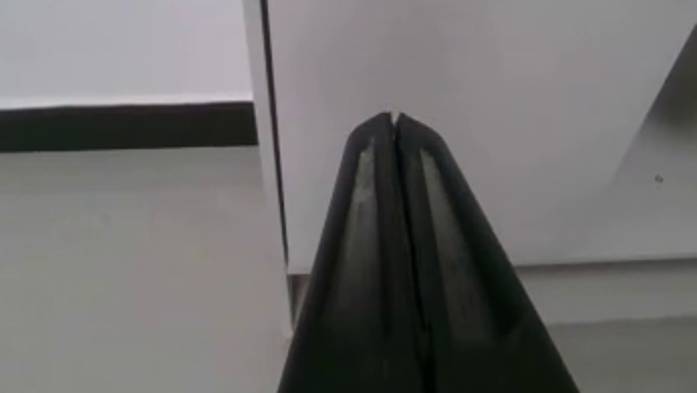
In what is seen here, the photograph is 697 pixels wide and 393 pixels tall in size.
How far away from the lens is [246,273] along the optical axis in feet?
2.04

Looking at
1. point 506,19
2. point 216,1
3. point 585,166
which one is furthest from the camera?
point 216,1

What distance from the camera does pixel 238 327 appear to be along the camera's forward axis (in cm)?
59.5

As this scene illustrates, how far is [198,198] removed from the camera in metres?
0.66

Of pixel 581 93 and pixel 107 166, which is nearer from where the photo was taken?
pixel 581 93

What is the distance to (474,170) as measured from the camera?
401mm

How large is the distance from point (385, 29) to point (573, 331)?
41.2 centimetres

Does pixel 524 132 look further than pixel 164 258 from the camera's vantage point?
No

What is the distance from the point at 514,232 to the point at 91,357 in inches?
14.92

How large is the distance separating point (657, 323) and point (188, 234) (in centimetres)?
45.4

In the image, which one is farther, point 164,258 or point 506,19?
point 164,258

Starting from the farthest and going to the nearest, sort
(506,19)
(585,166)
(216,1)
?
1. (216,1)
2. (585,166)
3. (506,19)

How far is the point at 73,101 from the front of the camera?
631 mm

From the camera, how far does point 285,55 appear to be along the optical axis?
0.32 metres

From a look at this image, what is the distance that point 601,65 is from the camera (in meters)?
0.34

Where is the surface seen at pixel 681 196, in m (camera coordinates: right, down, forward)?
(0.269, 0.000, 0.531)

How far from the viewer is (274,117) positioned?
0.35 metres

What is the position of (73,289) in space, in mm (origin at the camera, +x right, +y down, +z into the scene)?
(-257, 86, 606)

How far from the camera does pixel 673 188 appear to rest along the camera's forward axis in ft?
1.75

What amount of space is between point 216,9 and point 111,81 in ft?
0.44

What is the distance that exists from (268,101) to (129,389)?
0.34m

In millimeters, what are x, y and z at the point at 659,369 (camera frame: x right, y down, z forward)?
(278, 155, 593)

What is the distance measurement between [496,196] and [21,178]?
0.50m
